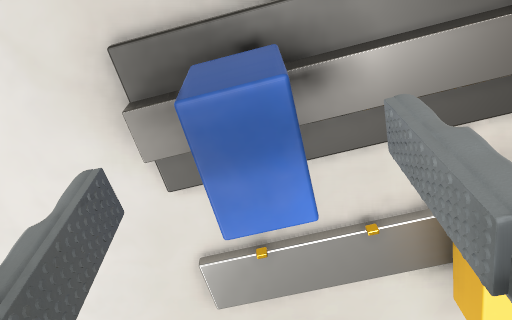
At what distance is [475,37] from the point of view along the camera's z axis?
0.204 metres

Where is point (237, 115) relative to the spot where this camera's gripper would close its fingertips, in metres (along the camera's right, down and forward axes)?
(-0.003, -0.017, 0.004)

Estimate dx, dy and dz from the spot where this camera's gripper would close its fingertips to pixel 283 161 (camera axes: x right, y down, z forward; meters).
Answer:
(0.015, 0.001, 0.014)

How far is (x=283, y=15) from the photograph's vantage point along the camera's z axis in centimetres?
21.1

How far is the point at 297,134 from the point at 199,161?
41 millimetres

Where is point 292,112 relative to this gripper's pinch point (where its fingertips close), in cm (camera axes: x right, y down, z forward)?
(1.8, -1.8, 0.4)

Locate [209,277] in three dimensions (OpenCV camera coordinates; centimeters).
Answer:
(-3.5, 8.9, 29.7)

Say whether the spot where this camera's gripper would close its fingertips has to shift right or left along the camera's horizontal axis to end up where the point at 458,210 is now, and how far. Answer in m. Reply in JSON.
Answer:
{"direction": "right", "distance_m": 0.051}

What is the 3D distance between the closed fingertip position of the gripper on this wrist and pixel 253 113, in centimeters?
1.8

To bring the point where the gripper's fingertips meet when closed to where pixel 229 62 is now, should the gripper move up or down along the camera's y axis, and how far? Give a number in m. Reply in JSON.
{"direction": "up", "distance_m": 0.045}

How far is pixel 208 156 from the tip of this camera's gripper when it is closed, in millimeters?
19

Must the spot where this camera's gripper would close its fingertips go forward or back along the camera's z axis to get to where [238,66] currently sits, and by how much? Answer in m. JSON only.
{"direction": "forward", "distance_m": 0.023}

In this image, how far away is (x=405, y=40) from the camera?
0.669 ft

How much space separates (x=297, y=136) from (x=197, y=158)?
0.041 m

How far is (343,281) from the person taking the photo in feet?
0.995

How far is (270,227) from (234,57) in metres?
0.081

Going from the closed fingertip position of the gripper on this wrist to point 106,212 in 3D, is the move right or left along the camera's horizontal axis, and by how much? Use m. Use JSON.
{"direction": "left", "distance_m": 0.050}

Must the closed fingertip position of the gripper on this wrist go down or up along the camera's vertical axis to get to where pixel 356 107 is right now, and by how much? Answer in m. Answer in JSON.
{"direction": "up", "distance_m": 0.030}

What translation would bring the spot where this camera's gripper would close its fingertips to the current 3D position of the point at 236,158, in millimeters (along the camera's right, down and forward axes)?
(-4, -1, 13)

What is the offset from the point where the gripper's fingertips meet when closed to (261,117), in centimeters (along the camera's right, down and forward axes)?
(0.6, -1.6, 0.4)
